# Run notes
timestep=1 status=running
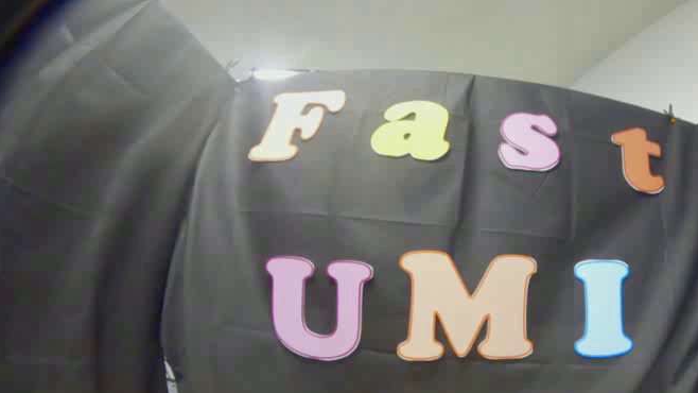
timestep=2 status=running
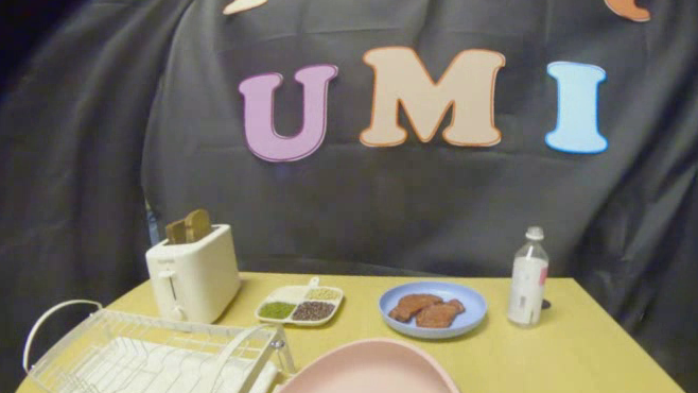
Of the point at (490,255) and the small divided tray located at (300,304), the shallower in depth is the small divided tray located at (300,304).
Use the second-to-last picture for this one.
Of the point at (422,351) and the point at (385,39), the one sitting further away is the point at (385,39).
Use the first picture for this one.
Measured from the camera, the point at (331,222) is 38.8 in away.
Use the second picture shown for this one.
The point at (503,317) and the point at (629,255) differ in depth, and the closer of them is the point at (503,317).
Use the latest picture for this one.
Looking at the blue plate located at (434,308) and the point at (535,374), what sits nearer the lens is the point at (535,374).
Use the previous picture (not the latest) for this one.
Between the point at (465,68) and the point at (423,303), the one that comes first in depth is the point at (423,303).
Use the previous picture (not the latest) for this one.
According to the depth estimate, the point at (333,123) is 45.5 in from the camera.
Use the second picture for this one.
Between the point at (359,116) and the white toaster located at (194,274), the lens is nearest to the white toaster located at (194,274).
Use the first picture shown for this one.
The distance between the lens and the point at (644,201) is 31.3 in.
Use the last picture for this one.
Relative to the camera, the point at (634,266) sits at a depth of 27.4 in.
